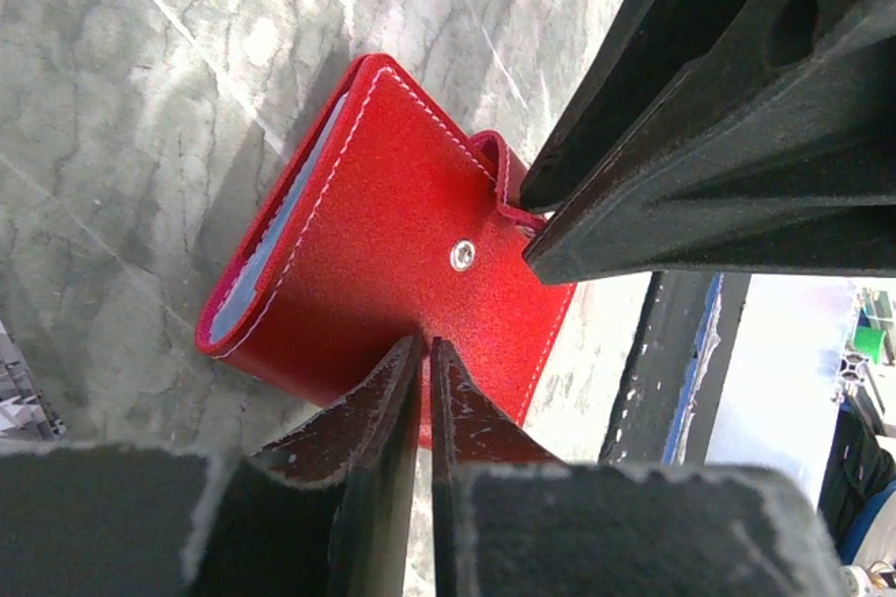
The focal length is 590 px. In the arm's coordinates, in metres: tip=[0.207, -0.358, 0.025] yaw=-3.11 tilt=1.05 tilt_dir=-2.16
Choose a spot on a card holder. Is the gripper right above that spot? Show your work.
Card holder: pixel (375, 261)
Spot straight below the gripper: (384, 341)
Offset right in the picture ≈ -0.015 m
Offset up in the picture ≈ 0.023 m
Picture right, in the arm's axes = (cos(yaw), sin(yaw)) = (cos(-3.11), sin(-3.11)) = (-1.000, -0.032)
Picture up, in the arm's axes = (-sin(yaw), cos(yaw)) = (0.032, -1.000)
Move = offset right × picture right + offset up × picture up = -0.015 × (-1.000, -0.032) + 0.023 × (0.032, -1.000) = (0.016, -0.023) m
Target = tip + move = (0.207, -0.358) + (0.016, -0.023) = (0.223, -0.381) m
Length of the move = √(0.016² + (-0.023)²) = 0.028 m
Lined up (within 0.02 m)? 0.028 ≥ 0.02, so no
